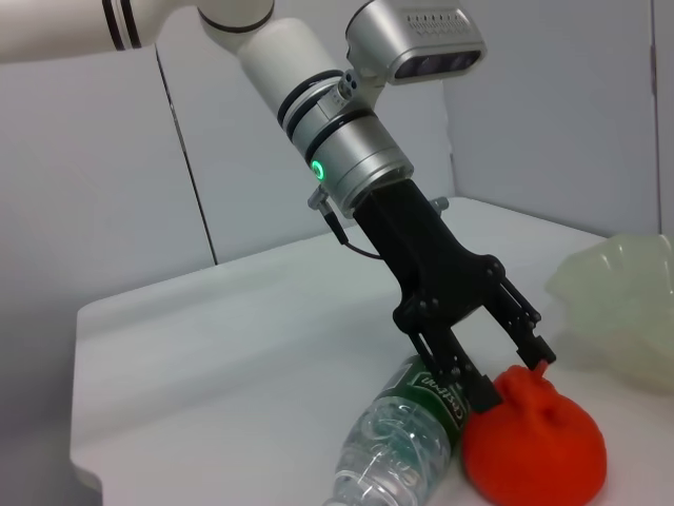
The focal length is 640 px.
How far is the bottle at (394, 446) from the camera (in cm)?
37.6
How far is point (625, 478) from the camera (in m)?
0.39
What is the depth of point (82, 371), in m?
0.68
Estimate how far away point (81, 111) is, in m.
0.83
